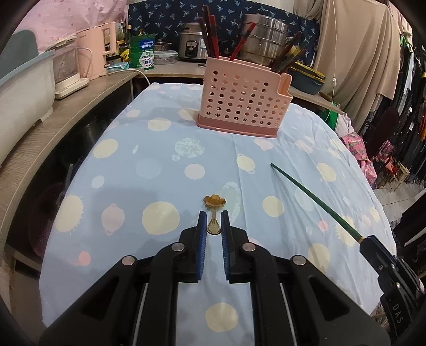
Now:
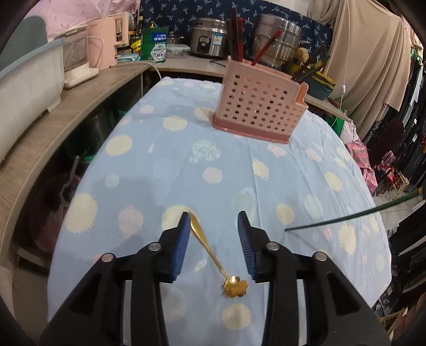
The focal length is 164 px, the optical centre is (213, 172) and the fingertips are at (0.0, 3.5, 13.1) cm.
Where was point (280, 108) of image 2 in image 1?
[263, 101]
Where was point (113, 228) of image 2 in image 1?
[97, 225]
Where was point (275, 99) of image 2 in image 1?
[256, 92]
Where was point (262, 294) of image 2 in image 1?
[247, 293]
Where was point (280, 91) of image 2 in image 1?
[261, 83]
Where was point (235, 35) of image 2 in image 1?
[209, 32]
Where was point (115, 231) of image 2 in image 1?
[99, 229]
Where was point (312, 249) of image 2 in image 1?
[306, 242]
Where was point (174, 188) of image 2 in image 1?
[156, 185]
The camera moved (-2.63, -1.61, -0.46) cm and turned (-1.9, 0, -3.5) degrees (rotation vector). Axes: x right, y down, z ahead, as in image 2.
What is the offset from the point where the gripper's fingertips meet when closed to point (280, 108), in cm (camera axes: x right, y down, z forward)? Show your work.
Match in image 1: (263, 101)
Lens distortion: too large to triangulate
Estimated depth: about 28.6 cm
Right of the camera: about 13.3 cm
Down from the camera: about -12.6 cm
From the fingertips = (right, down, depth) - fingertips = (13.3, -12.6, 28.6) - (0.0, 3.5, 13.1) = (13.3, -16.1, 15.5) cm
Between the fingers? no
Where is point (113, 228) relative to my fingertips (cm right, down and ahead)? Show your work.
Match in image 1: (97, 225)
Lens distortion: too large to triangulate
Estimated depth: about 16.7 cm
Right of the camera: about -12.4 cm
Down from the camera: about 6.9 cm
From the fingertips = (right, down, depth) - fingertips = (-12.4, 6.9, 16.7) - (0.0, 3.5, 13.1) = (-12.4, 3.4, 3.6) cm
Between the fingers? no
